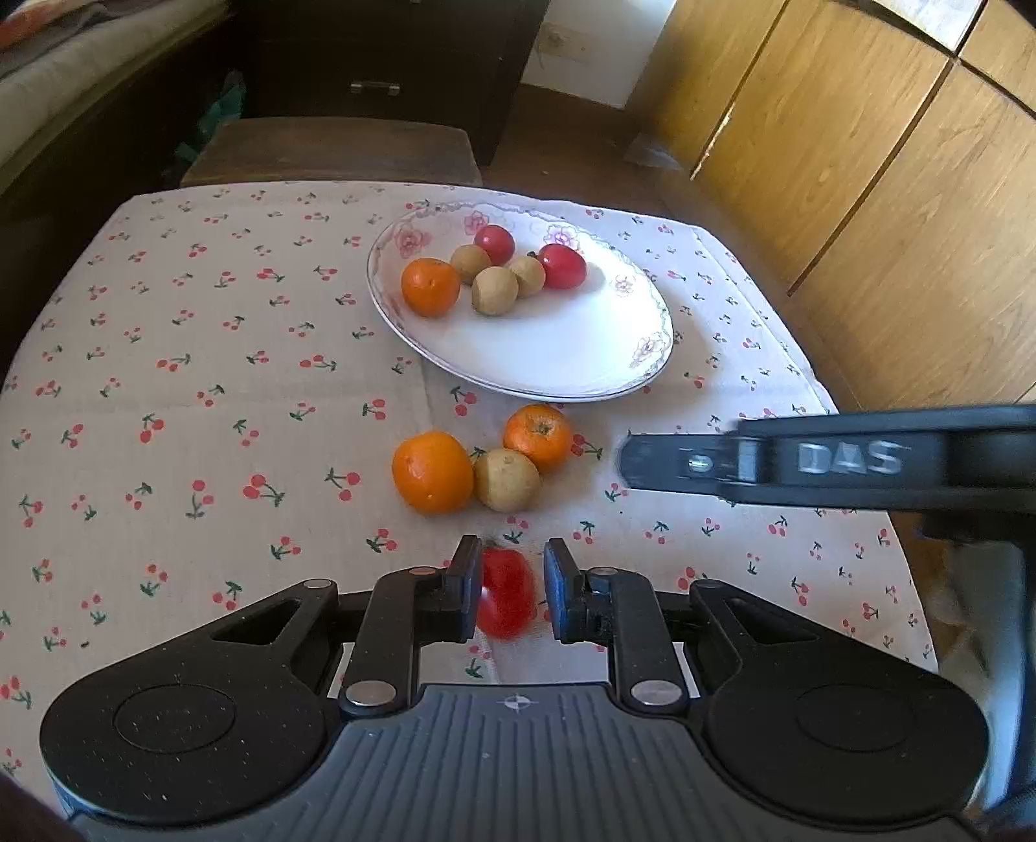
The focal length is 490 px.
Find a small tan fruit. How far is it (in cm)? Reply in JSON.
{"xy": [505, 475], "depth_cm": 20.6}
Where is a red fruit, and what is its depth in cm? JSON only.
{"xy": [509, 586], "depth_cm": 17.8}
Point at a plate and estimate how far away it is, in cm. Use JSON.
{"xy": [599, 340], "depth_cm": 30.1}
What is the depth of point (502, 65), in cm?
73.4
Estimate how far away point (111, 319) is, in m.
0.207
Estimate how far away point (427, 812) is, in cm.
3.9
